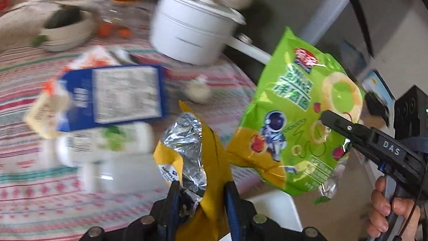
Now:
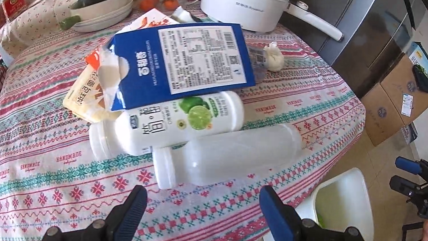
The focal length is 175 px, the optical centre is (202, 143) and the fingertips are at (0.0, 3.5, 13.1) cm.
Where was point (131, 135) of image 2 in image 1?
[68, 152]
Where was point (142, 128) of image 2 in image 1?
[75, 147]
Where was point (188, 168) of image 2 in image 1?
[104, 179]
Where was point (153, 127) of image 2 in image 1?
[83, 147]
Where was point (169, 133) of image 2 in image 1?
[93, 152]
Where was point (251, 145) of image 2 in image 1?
[151, 165]
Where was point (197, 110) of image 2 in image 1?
[114, 137]
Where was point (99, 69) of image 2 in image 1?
[52, 96]
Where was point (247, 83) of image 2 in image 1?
[160, 117]
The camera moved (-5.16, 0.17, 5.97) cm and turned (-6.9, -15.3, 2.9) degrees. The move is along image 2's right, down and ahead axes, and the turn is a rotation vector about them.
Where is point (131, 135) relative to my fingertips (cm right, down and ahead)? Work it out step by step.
Same point in image 1: (68, 152)
Lens distortion: too large to triangulate
Depth by eye: about 14.5 cm
Right of the camera: about -6.2 cm
Down from the camera: about -0.7 cm
Offset = (right, down, depth) - fingertips = (-6.2, -0.7, 14.5) - (0.0, 3.5, 13.1) = (-6.2, -4.2, 1.4) cm
Would closing now pinch that exact spot? no
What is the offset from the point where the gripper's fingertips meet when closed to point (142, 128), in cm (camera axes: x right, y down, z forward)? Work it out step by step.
Same point in image 1: (75, 147)
Lens distortion: too large to triangulate
Depth by eye: about 14.8 cm
Right of the camera: about -5.3 cm
Down from the camera: about -1.3 cm
Offset = (right, down, depth) - fingertips = (-5.3, -1.3, 14.8) - (0.0, 3.5, 13.1) = (-5.3, -4.8, 1.7) cm
Would closing now pinch that exact spot? no
